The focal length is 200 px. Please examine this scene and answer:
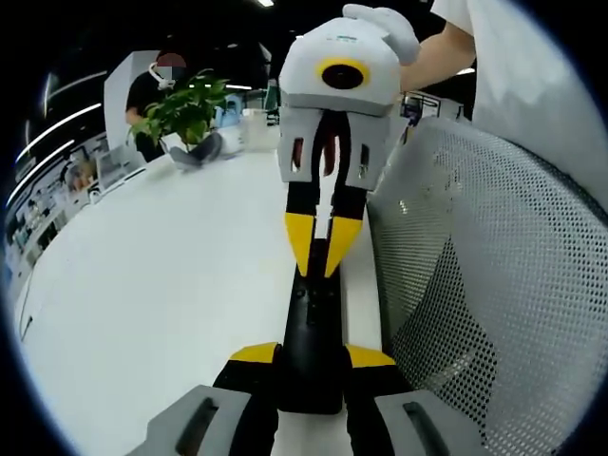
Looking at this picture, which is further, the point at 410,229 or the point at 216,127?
the point at 216,127

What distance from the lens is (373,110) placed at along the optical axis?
115 millimetres

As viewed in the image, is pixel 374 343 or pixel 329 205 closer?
pixel 374 343

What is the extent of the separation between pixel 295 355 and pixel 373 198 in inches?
8.91

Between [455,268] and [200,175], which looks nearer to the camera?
[455,268]

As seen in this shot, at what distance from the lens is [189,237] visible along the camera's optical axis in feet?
0.74

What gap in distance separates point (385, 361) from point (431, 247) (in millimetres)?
117

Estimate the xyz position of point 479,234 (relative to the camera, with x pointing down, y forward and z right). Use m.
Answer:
(-0.007, 0.114, 0.124)

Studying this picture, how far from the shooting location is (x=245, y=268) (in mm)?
187

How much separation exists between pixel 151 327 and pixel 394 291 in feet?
0.75

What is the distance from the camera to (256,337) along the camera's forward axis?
0.431ft

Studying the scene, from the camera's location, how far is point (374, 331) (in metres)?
0.14

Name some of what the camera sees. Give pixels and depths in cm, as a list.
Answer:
- white tabletop (152, 303): 14.3 cm
- potted plant (185, 113): 41.3 cm

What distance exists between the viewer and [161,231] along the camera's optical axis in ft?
0.78

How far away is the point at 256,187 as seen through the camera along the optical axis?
33.9cm

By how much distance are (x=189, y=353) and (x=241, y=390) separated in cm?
8.8

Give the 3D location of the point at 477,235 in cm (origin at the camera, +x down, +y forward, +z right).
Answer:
(-0.7, 11.6, 12.3)

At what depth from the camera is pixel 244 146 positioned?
22.23 inches
